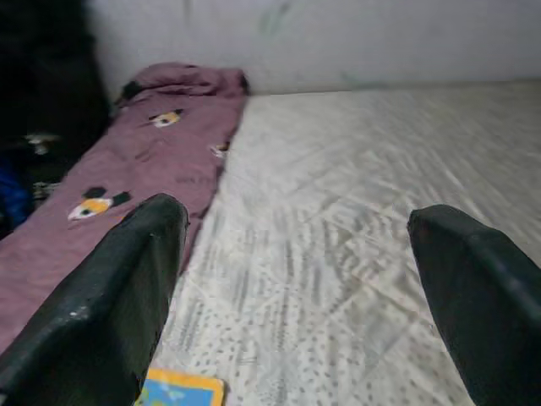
Point (172, 363) appears at a camera distance of 0.49 m.
The distance between the camera and point (211, 371) comes out to 0.48 m.
In the real scene, point (276, 367) and point (407, 117) are separated by 0.93 m, point to point.
The direct distance between point (172, 363) and point (211, 371) works out to 0.06 m.
Depth-wise, point (407, 117) exceeds point (365, 191) by 0.33 m.
Point (141, 191) appears at a camera distance of 0.84 m.
